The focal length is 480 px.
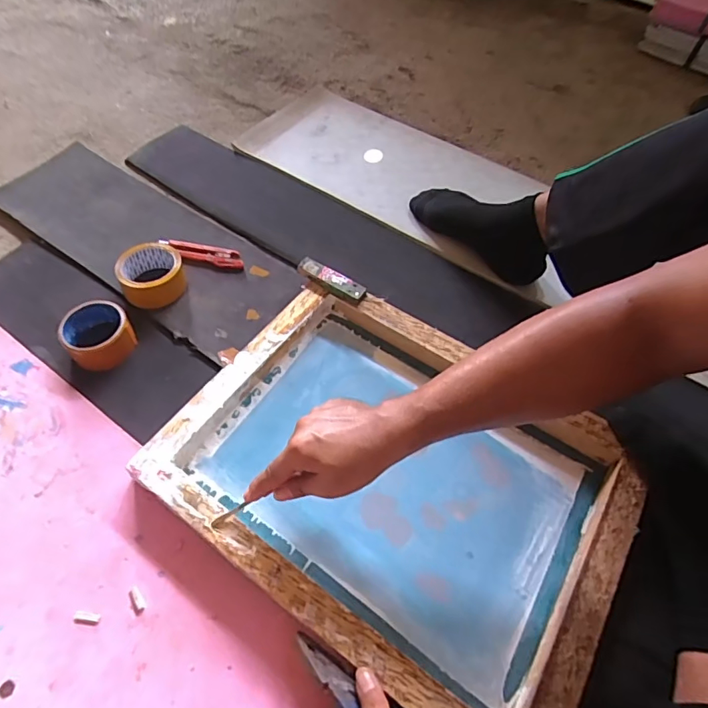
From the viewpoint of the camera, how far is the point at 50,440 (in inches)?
22.45

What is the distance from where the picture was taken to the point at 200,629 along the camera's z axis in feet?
1.595

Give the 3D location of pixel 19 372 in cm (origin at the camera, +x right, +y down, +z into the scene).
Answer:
(-44.7, 2.3, 61.3)

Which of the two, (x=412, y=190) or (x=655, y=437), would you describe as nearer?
(x=655, y=437)

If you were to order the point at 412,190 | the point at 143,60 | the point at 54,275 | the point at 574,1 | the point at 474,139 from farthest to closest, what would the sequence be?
the point at 574,1 > the point at 143,60 > the point at 474,139 > the point at 412,190 > the point at 54,275

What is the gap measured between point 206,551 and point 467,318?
46.8 centimetres

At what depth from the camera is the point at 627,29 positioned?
3.907ft

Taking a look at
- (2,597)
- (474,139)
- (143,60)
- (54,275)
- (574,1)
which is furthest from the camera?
(574,1)

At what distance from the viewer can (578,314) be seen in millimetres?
411

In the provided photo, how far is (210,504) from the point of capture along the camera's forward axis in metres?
0.511

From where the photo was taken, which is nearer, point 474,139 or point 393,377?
point 393,377

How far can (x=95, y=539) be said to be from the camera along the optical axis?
1.696 ft

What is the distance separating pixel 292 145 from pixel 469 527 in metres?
0.710

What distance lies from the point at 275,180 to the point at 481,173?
0.373 metres

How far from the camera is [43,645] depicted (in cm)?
46.4

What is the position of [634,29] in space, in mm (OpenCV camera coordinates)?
(690, -807, 1189)

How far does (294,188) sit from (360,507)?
0.558 metres

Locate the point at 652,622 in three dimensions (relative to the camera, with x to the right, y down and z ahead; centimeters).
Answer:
(28.3, 25.4, 50.2)

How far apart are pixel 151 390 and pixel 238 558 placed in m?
0.263

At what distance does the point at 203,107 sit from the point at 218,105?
31 millimetres

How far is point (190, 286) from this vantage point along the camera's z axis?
70.7 centimetres

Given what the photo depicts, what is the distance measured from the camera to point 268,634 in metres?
0.490

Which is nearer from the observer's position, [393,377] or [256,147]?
[393,377]
